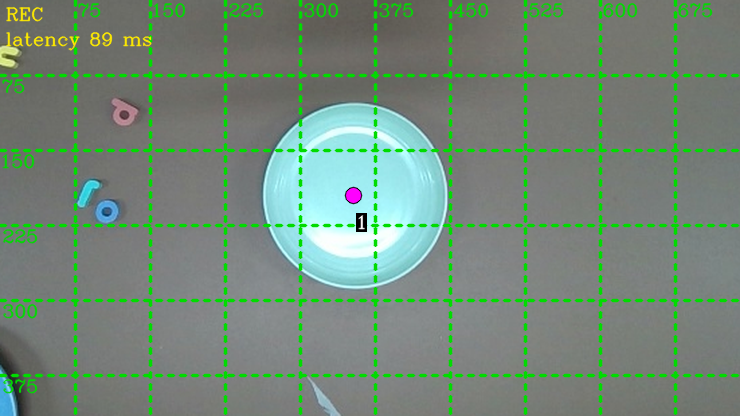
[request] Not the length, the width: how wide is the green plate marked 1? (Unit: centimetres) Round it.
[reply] 20 cm
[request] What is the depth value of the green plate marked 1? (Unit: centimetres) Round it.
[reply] 58 cm
